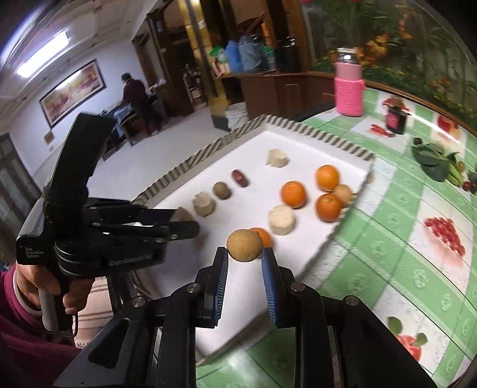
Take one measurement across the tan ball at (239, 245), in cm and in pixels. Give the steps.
Physical size: about 2.6 cm
Edge pixels: (226, 245), (263, 245)
Size in pixels = 263 - 226 = 37 px
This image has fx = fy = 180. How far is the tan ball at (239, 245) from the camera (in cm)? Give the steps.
Distance = focal length * physical size / size in pixels = 180 * 2.6 / 37 = 12.6 cm
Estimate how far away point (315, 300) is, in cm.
6.6
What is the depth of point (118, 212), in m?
0.156
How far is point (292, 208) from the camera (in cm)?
21.6
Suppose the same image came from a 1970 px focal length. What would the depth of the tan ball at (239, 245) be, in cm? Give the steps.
Distance = focal length * physical size / size in pixels = 1970 * 2.6 / 37 = 138.4 cm
